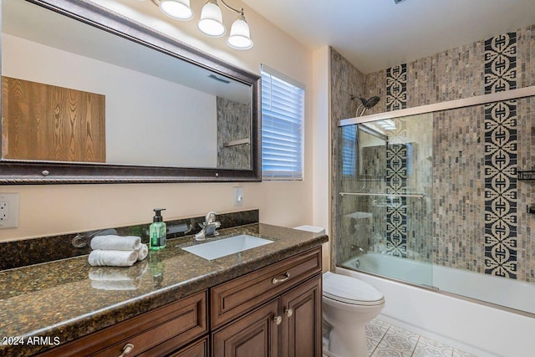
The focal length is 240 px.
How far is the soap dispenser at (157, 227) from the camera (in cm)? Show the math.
Opposite edges: (157, 208), (157, 250)
Real size ≈ 19.1 cm
Size in the image = 250 − 208 = 42 px
Distance = focal length × real size / size in the image = 240 × 19.1 / 42 = 109.1 cm
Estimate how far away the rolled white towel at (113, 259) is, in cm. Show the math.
Opposite edges: (88, 258), (137, 258)
Real size ≈ 18.0 cm
Size in the image = 137 − 88 = 49 px
Distance = focal length × real size / size in the image = 240 × 18.0 / 49 = 88.2 cm
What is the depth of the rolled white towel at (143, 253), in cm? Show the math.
Opposite edges: (142, 243), (141, 261)
Real size ≈ 6.8 cm
Size in the image = √((142 − 141)² + (261 − 243)²) = 18 px
Distance = focal length × real size / size in the image = 240 × 6.8 / 18 = 90.7 cm
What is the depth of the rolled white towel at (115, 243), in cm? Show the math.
Opposite edges: (90, 242), (141, 243)
Real size ≈ 19.3 cm
Size in the image = √((141 − 90)² + (243 − 242)²) = 51 px
Distance = focal length × real size / size in the image = 240 × 19.3 / 51 = 90.8 cm
